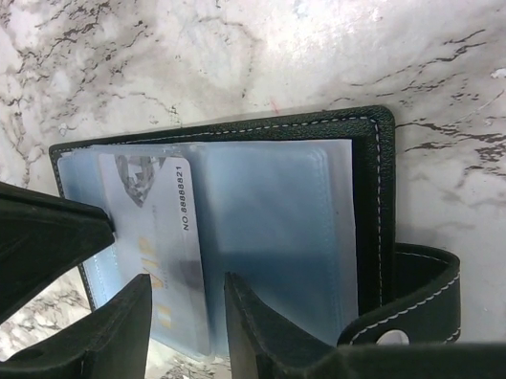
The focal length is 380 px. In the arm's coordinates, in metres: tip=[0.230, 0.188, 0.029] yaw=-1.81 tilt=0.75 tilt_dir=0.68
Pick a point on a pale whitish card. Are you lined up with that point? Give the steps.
Pale whitish card: at (147, 189)
Spot straight below the gripper: (197, 274)
Gap right in the picture ≈ -0.023 m
Gap up in the picture ≈ 0.032 m
Picture right, in the arm's axes = (cos(yaw), sin(yaw)) = (cos(-1.81), sin(-1.81)) = (-0.237, -0.972)
Picture up, in the arm's axes = (-sin(yaw), cos(yaw)) = (0.972, -0.237)
Move = gap right × picture right + gap up × picture up = -0.023 × (-0.237, -0.972) + 0.032 × (0.972, -0.237) = (0.037, 0.015) m
Goal = tip + move = (0.230, 0.188) + (0.037, 0.015) = (0.267, 0.203) m
Length of the move = √(0.037² + 0.015²) = 0.040 m
Lined up (within 0.02 m)? 0.040 ≥ 0.02, so no
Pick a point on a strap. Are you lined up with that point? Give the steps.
Strap: at (424, 310)
Spot straight below the gripper: (197, 274)
Gap right in the picture ≈ 0.079 m
Gap up in the picture ≈ 0.025 m, ignoring height (the point only appears below the landing spot because of the viewpoint)
Picture right, in the arm's axes = (cos(yaw), sin(yaw)) = (cos(-1.81), sin(-1.81)) = (-0.237, -0.972)
Picture up, in the arm's axes = (-sin(yaw), cos(yaw)) = (0.972, -0.237)
Move = gap right × picture right + gap up × picture up = 0.079 × (-0.237, -0.972) + 0.025 × (0.972, -0.237) = (0.006, -0.083) m
Goal = tip + move = (0.230, 0.188) + (0.006, -0.083) = (0.236, 0.105) m
Length of the move = √(0.006² + (-0.083)²) = 0.083 m
Lined up (within 0.02 m)? 0.083 ≥ 0.02, so no
